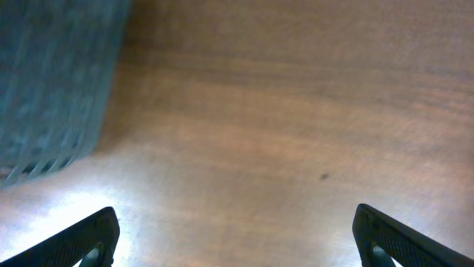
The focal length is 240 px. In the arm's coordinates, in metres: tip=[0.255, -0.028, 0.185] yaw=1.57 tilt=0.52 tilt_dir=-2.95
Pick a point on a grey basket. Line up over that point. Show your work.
Grey basket: pixel (61, 33)
Spot straight below the gripper: (254, 171)
Error right in the picture: about -0.164 m
Error up in the picture: about 0.127 m
Picture right, in the arm's axes = (cos(yaw), sin(yaw)) = (cos(1.57), sin(1.57)) = (0.001, 1.000)
Picture up, in the arm's axes = (-sin(yaw), cos(yaw)) = (-1.000, 0.001)
Move = error right * picture right + error up * picture up = -0.164 * (0.001, 1.000) + 0.127 * (-1.000, 0.001) = (-0.127, -0.164) m
Goal = tip + move = (0.255, -0.028) + (-0.127, -0.164) = (0.128, -0.192) m
Length of the move = sqrt((-0.127)^2 + (-0.164)^2) = 0.207 m
Already lined up (within 0.02 m)? 0.207 >= 0.02, so no
